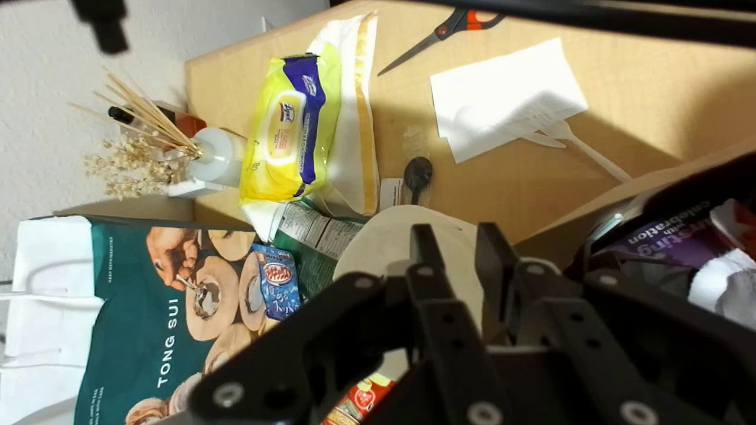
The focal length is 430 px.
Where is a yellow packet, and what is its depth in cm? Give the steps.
Position in the image: (295, 117)
Edges: (278, 201), (308, 54)
Apparent size = sqrt((308 - 278)**2 + (201 - 54)**2) = 150 px
True size ~ 20.7 cm
Distance from the camera = focal length * true size / apparent size = 430 * 20.7 / 150 = 59.3 cm
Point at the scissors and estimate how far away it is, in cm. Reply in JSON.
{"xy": [463, 21], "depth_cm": 56.2}
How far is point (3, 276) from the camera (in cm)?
45.4
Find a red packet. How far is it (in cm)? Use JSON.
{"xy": [368, 391], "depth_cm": 49.9}
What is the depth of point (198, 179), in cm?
62.7
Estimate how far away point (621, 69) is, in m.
0.50
